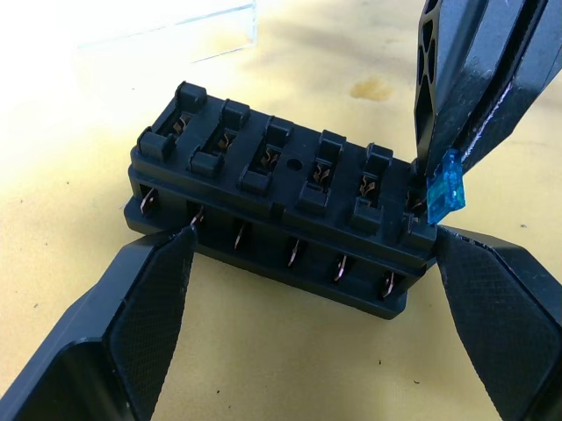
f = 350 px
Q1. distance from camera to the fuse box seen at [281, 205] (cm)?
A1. around 10.2 cm

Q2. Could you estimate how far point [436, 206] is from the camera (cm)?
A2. around 9.1 cm

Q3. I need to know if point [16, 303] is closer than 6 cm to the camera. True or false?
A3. false

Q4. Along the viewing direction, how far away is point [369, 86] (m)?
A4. around 0.183 m

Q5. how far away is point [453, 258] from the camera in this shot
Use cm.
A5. around 8.8 cm

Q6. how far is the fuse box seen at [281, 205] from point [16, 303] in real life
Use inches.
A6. around 3.3 in

